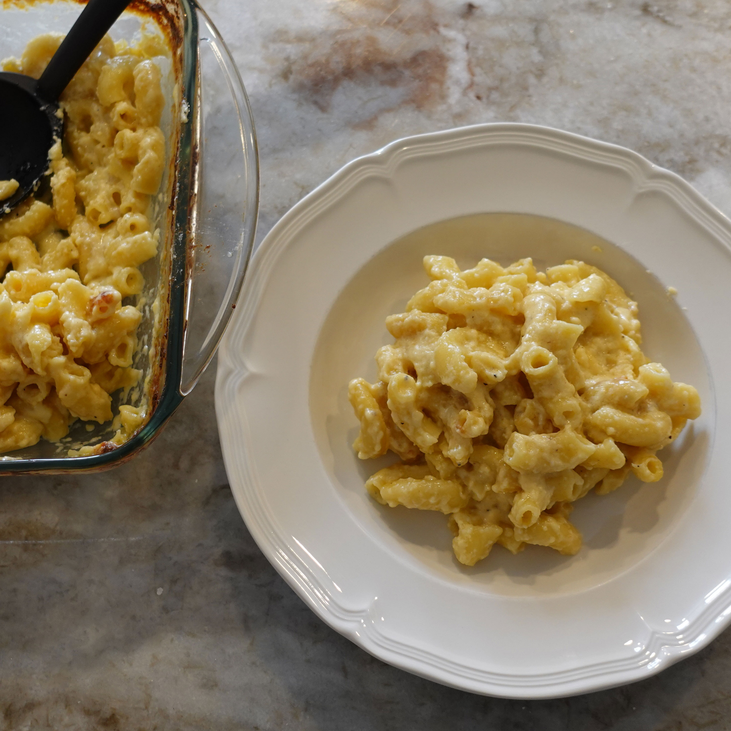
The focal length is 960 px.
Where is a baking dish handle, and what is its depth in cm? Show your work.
Pixel: (217, 201)
Edge pixels: (185, 394), (205, 14)
Apparent size = sqrt((205 - 185)^2 + (394 - 14)^2) = 381 px
Real size ≈ 15.7 cm
Distance = focal length * real size / apparent size = 960 * 15.7 / 381 = 39.6 cm
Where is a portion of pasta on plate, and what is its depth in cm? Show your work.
Pixel: (515, 402)
Edge pixels: (355, 443), (661, 367)
Apparent size = sqrt((661 - 355)^2 + (443 - 367)^2) = 315 px
Real size ≈ 12.8 cm
Distance = focal length * real size / apparent size = 960 * 12.8 / 315 = 39.0 cm
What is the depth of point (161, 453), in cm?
43.0
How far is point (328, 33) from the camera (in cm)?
47.9
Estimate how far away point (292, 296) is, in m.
0.404
